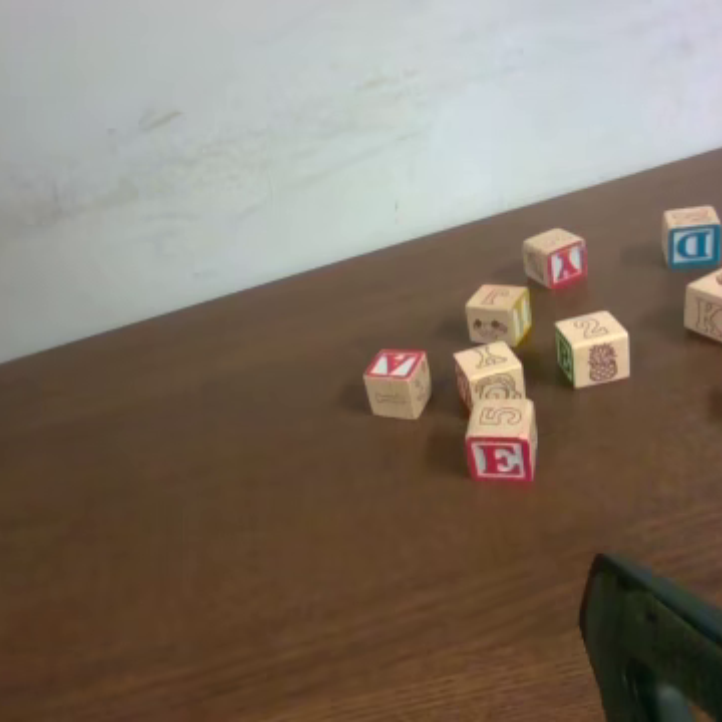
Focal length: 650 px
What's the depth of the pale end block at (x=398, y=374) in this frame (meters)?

Roughly 0.385m.

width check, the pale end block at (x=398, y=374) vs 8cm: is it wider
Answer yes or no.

No.

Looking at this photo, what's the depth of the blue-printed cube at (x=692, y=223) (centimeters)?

It's about 43.5cm away.

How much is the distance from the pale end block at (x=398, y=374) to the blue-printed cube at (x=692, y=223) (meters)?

Estimated: 0.238m.

